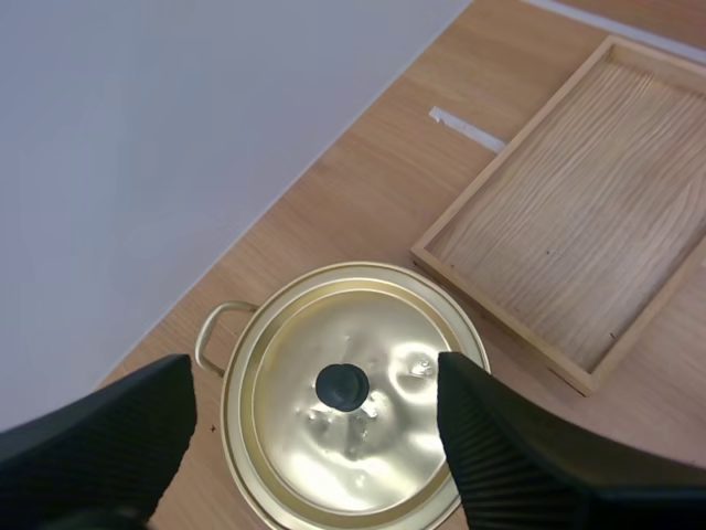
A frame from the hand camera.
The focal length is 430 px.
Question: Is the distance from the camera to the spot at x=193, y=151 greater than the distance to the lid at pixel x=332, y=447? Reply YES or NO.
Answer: YES

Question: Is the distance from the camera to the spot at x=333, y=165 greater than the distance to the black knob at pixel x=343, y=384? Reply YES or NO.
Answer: YES

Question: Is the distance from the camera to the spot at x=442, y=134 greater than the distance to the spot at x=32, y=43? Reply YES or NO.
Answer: YES

